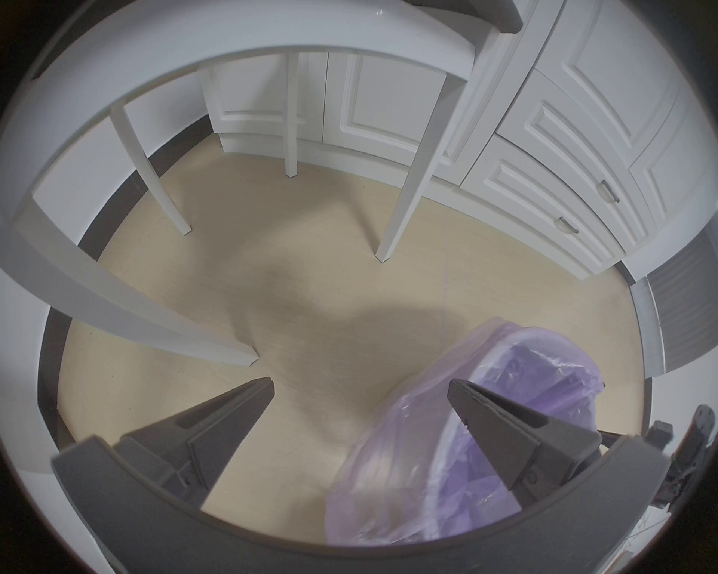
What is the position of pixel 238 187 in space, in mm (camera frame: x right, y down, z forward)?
(-345, -286, 462)

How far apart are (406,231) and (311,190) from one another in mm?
282

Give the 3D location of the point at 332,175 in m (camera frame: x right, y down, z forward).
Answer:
(-0.080, -0.340, 0.532)

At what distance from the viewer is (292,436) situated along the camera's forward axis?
25.5 centimetres

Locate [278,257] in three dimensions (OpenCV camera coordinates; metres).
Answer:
(-0.174, -0.064, 0.394)

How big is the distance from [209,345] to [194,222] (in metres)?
0.429

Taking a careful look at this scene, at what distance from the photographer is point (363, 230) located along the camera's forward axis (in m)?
0.460

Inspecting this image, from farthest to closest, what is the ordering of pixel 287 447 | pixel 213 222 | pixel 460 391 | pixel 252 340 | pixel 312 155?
pixel 312 155
pixel 213 222
pixel 252 340
pixel 287 447
pixel 460 391

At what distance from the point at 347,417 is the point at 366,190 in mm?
557

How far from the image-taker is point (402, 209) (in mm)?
291

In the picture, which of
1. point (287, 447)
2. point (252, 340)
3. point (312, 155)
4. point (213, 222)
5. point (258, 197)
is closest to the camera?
point (287, 447)

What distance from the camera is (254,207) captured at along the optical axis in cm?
44.0

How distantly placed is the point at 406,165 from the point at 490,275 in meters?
0.382

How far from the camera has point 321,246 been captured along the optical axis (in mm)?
422

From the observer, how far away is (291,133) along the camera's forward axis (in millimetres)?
386

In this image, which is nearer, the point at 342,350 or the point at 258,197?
the point at 342,350

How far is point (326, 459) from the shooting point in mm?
245

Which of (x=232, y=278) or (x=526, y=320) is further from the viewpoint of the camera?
(x=526, y=320)

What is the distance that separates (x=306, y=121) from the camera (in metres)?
0.405

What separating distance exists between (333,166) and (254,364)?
22.45 inches

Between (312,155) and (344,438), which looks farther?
(312,155)

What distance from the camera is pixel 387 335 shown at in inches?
14.28

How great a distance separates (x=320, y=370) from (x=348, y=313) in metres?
0.116
